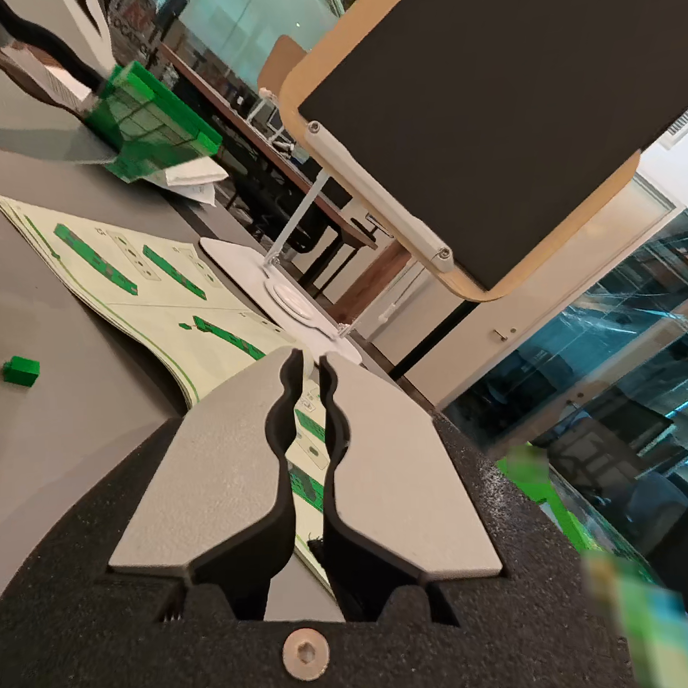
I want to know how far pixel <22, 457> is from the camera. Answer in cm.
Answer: ~13 cm
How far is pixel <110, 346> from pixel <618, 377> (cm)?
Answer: ~421 cm
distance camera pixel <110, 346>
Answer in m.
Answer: ~0.21 m
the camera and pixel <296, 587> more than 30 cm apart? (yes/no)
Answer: No
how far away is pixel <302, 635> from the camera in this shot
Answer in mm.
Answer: ~47 mm
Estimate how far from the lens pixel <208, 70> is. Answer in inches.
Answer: ~170 in
